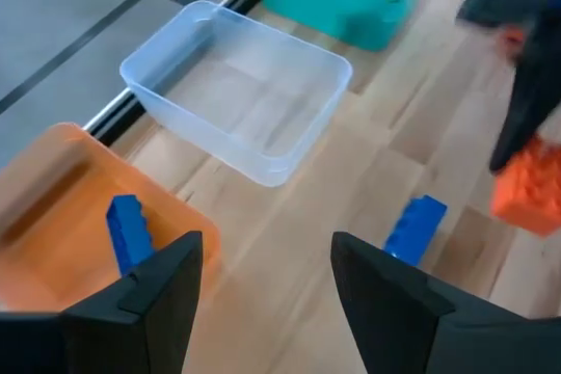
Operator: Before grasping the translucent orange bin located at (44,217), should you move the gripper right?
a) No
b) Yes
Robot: a
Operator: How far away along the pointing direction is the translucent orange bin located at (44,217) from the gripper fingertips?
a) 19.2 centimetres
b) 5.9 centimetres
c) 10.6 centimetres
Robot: a
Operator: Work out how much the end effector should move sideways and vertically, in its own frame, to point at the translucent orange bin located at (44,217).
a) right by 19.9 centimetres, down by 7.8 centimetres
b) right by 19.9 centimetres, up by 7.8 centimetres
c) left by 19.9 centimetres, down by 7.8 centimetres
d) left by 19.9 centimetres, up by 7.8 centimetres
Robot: c
